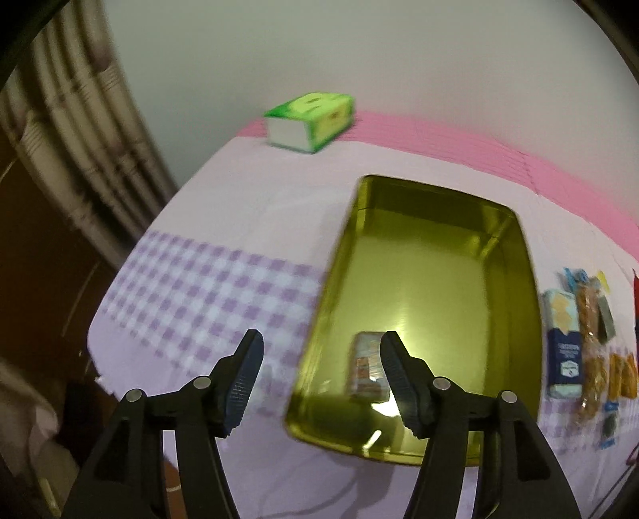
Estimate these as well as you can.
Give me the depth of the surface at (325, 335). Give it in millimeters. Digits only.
192

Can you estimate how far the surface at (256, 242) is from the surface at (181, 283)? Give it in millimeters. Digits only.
94

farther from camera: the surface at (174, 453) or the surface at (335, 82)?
surface at (335, 82)

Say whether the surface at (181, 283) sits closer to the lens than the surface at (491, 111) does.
yes

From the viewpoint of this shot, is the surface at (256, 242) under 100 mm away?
no

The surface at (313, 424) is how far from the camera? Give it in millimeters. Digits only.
156

